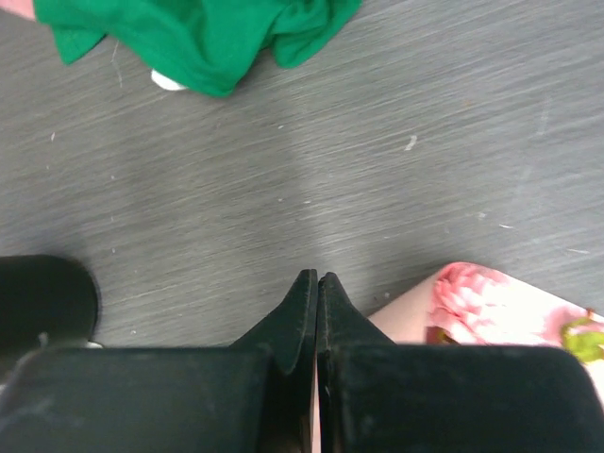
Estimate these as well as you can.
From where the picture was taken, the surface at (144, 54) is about thirty-two centimetres away.
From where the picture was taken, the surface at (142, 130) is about thirty-five centimetres away.
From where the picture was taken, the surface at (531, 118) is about twenty-seven centimetres away.
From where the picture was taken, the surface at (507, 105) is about twenty-eight centimetres away.
